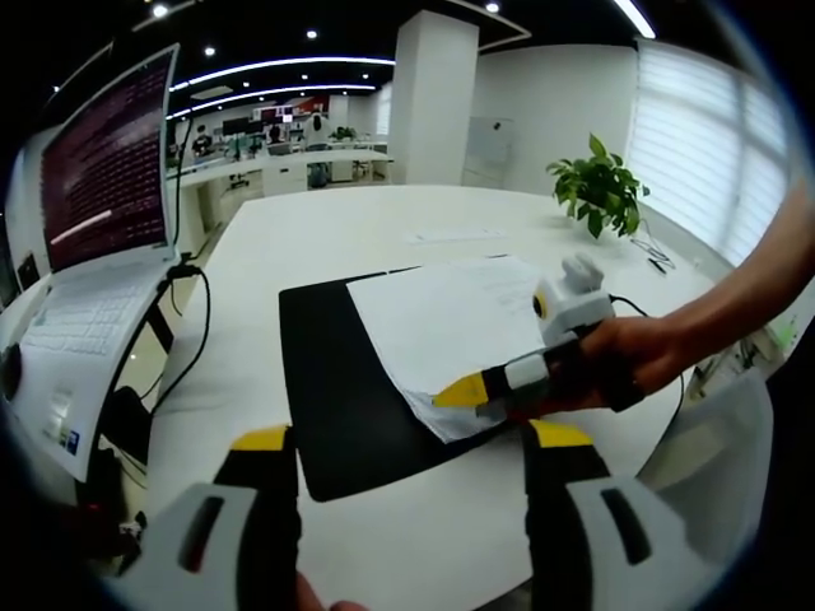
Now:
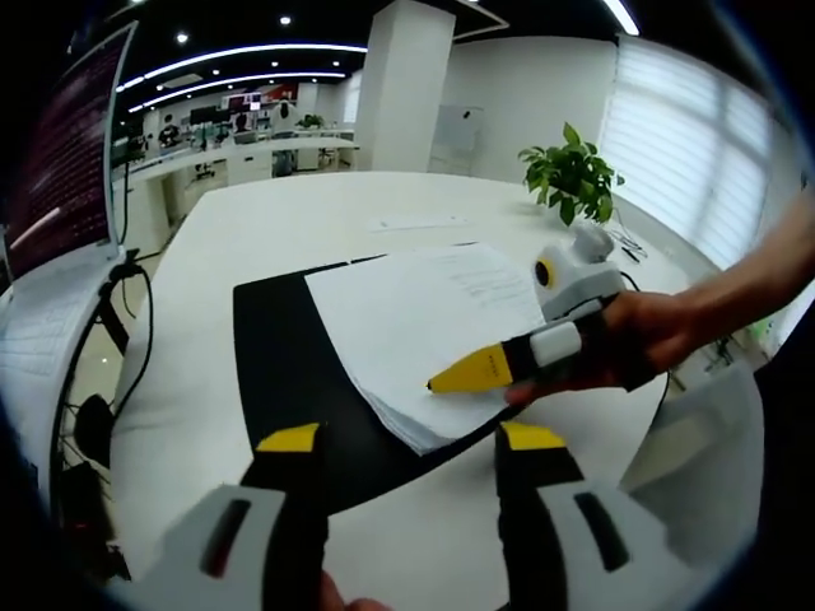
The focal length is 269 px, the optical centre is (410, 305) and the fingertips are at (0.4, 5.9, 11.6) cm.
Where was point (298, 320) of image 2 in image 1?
[340, 323]
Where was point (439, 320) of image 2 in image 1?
[471, 326]
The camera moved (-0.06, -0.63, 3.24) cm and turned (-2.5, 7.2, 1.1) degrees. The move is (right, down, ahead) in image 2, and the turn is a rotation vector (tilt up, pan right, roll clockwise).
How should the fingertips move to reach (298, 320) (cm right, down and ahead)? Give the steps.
Match in image 1: (340, 323)
Lens distortion: small
Corrected for the turn = (340, 323) rotated by (2.5, -7.2, -1.1) degrees = (303, 313)
Shift in y = 313 - 320 = -7 px, too small to triangulate
Depth by eye ≈ 30.4 cm
Right of the camera ≈ -13.5 cm
Down from the camera ≈ 1.7 cm
Offset = (right, down, depth) - fingertips = (-13.5, 1.7, 30.4) - (0.4, 5.9, 11.6) = (-13.9, -4.2, 18.8) cm
Between the fingers? no
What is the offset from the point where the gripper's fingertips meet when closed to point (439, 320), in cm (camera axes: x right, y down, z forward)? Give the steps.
Match in image 1: (471, 326)
Lens distortion: small
Corrected for the turn = (471, 326) rotated by (2.5, -7.2, -1.1) degrees = (436, 313)
Shift in y = 313 - 320 = -7 px, too small to triangulate
Depth by eye ≈ 33.2 cm
Right of the camera = (x - centre x) * depth / focal length = (439 - 410) * 33.2 / 269 = 3.6 cm
Down from the camera = (y - centre y) * depth / focal length = (320 - 305) * 33.2 / 269 = 1.9 cm
Offset = (right, down, depth) - fingertips = (3.6, 1.9, 33.2) - (0.4, 5.9, 11.6) = (3.2, -4.0, 21.6) cm
Between the fingers? no
